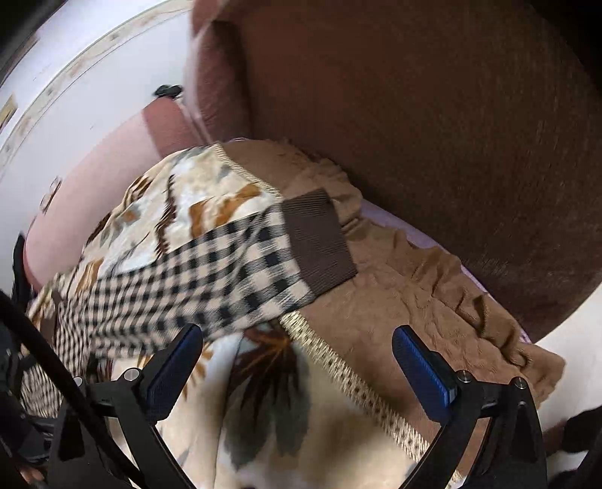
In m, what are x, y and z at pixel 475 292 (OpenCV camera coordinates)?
(0.150, 0.028, 0.150)

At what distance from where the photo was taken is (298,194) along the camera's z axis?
280mm

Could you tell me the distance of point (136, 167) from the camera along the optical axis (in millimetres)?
459

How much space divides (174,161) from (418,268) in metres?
0.512

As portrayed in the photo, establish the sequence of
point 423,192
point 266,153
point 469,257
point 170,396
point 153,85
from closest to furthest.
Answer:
point 170,396 < point 469,257 < point 423,192 < point 266,153 < point 153,85

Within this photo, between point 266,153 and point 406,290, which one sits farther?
point 266,153

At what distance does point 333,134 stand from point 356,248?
186 millimetres

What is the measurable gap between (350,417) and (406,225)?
0.213m

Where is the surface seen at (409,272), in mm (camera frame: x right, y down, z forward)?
(102, 12, 194)

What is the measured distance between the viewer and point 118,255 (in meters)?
0.373

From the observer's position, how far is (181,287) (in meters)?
0.247

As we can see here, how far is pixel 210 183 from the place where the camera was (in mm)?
378

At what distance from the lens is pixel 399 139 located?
203 millimetres

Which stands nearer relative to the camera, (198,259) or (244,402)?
(244,402)

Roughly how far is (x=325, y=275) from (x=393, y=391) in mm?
115

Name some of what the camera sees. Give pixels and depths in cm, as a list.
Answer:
- brown backrest (433,132): 16.1 cm
- brown ribbed cuff (320,241): 21.3 cm
- sleeve (233,271): 22.2 cm

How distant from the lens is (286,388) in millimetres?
164

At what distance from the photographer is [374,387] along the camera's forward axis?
0.485 feet
